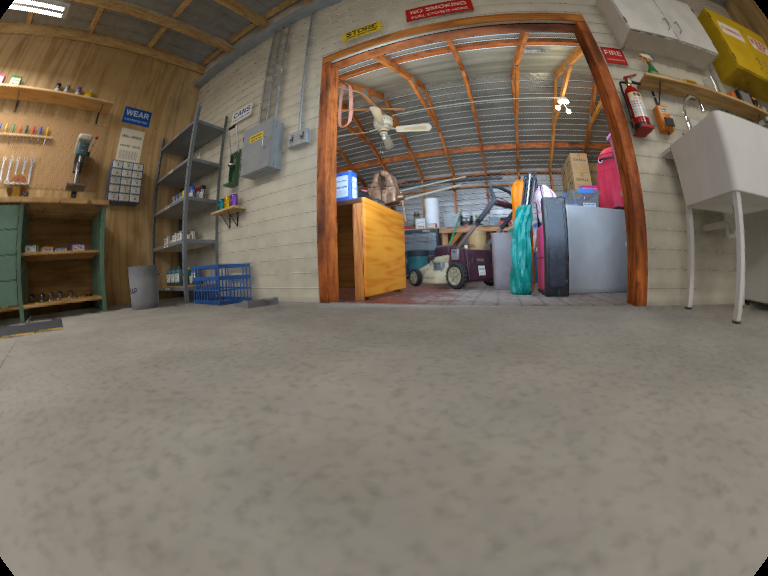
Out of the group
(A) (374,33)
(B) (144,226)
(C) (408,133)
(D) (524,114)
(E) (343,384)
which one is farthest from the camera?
(C) (408,133)

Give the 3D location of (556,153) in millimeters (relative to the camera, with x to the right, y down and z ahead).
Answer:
(2945, -2296, 3822)

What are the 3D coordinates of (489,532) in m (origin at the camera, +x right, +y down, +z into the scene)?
(0.088, 0.204, 0.161)

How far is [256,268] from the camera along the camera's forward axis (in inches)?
82.45

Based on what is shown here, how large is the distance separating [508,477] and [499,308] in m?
1.206

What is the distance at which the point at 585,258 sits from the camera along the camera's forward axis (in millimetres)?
1724

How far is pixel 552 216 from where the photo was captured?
1.618 metres

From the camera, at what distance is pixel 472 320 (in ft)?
3.553

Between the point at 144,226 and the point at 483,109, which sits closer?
the point at 144,226

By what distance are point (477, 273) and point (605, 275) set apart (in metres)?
1.176

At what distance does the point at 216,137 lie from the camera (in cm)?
228.7

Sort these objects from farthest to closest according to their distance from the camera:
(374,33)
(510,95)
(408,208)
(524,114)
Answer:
(408,208) > (524,114) > (510,95) > (374,33)

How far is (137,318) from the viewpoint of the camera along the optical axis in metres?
1.205

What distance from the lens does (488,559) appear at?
133 millimetres

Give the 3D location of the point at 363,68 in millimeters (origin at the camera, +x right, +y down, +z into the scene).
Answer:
(-196, -2094, 2127)

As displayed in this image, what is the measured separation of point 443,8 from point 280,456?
2.487 m

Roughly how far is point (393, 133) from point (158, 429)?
483.4 cm

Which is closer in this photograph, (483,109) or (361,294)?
(361,294)

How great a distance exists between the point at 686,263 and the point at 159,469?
2.098m

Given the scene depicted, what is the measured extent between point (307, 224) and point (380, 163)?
354.7 centimetres

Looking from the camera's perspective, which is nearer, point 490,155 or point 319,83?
point 319,83

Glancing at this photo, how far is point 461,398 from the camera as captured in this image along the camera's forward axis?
0.432 metres

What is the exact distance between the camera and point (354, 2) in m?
1.562
